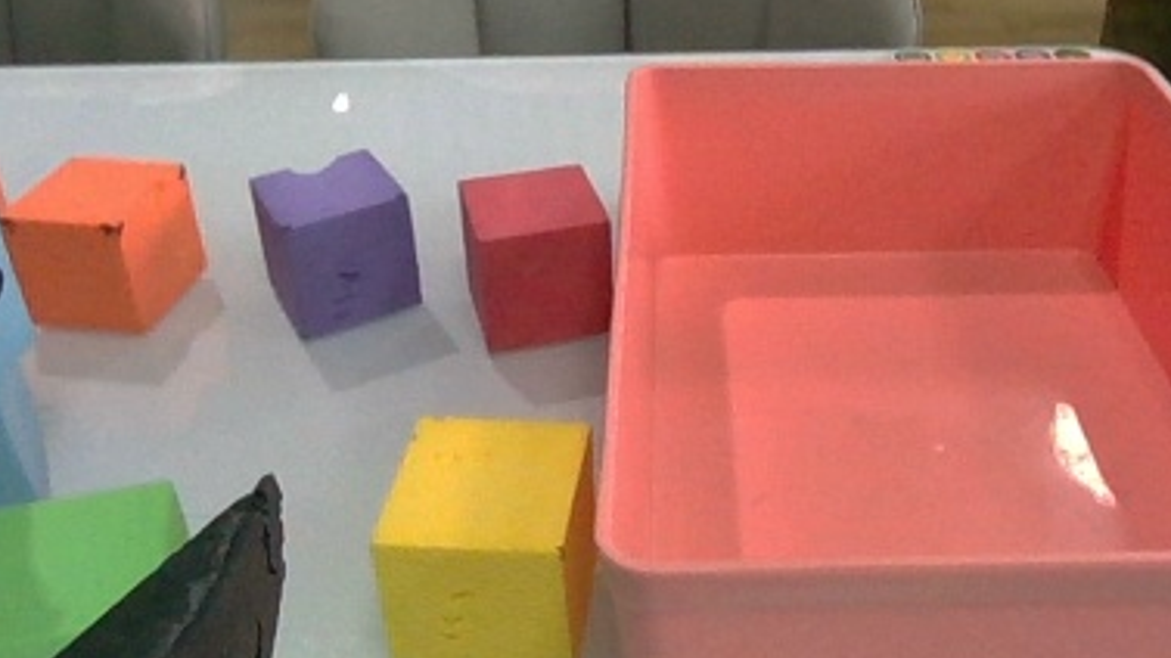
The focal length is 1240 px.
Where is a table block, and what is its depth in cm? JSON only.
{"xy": [535, 225], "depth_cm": 54.7}
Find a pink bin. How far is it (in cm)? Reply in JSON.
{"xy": [992, 380], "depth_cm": 53.7}
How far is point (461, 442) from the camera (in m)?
0.413
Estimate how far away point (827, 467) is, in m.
0.492
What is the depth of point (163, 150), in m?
0.764
